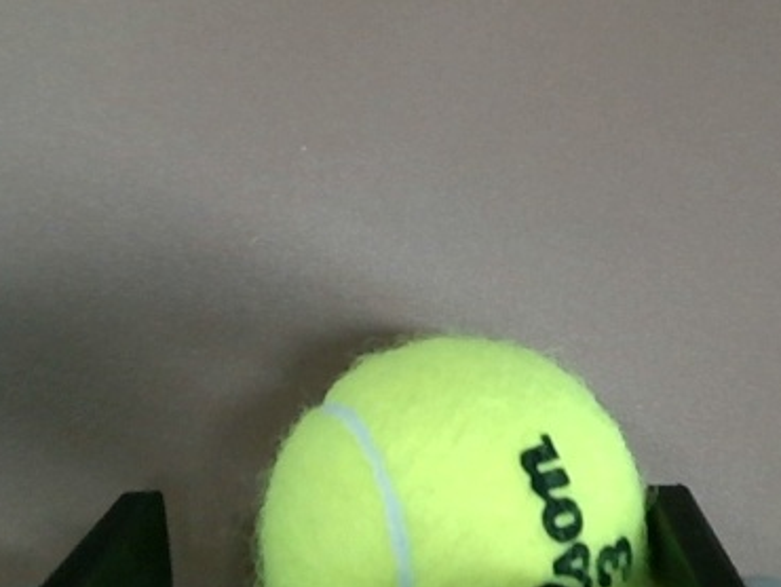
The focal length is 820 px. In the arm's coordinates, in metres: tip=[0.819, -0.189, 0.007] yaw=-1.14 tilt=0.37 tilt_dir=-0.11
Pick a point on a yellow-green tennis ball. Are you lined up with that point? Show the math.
Yellow-green tennis ball: pixel (450, 533)
Going straight down, the gripper lands at: (409, 533)
Offset right in the picture ≈ 0.000 m
Offset up in the picture ≈ 0.007 m
Picture right, in the arm's axes = (cos(yaw), sin(yaw)) = (cos(-1.14), sin(-1.14)) = (0.418, -0.909)
Picture up, in the arm's axes = (-sin(yaw), cos(yaw)) = (0.909, 0.418)
Move = offset right * picture right + offset up * picture up = 0.000 * (0.418, -0.909) + 0.007 * (0.909, 0.418) = (0.006, 0.003) m
Goal = tip + move = (0.819, -0.189) + (0.006, 0.003) = (0.825, -0.186) m
Distance to move = sqrt(0.006^2 + 0.003^2) = 0.007 m
Lined up (within 0.02 m)? 0.007 < 0.02, so yes
